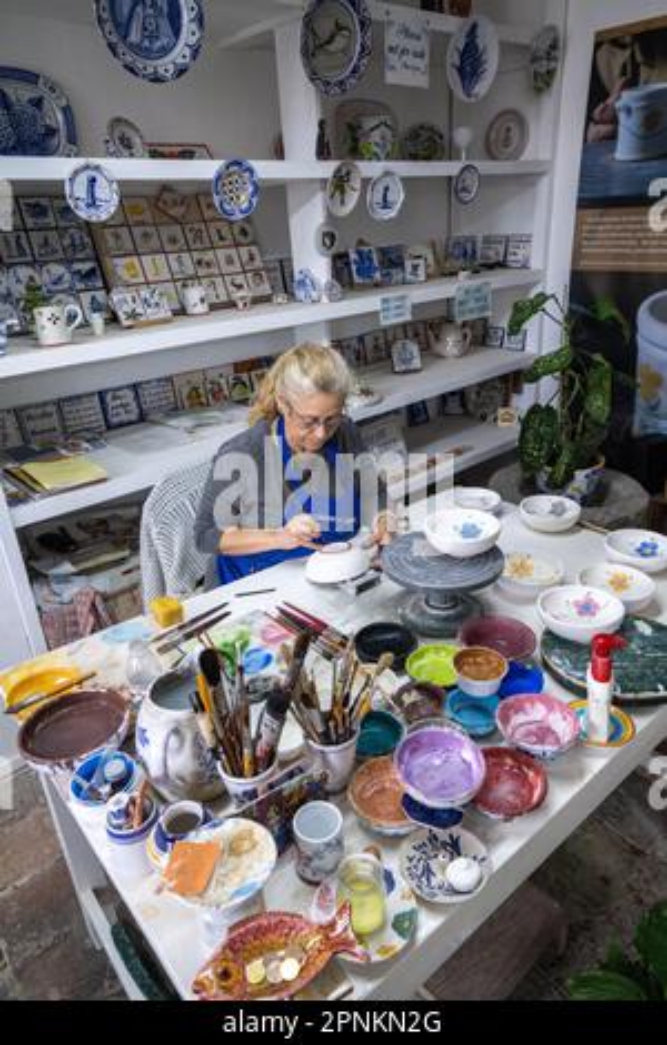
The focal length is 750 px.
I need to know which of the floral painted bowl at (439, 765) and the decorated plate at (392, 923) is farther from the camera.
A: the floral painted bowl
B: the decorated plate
A
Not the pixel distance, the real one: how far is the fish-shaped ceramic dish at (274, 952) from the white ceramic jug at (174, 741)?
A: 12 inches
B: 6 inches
A
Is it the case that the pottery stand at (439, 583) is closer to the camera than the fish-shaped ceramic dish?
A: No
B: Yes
A
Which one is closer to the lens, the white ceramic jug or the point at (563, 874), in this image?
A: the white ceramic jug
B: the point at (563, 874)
A
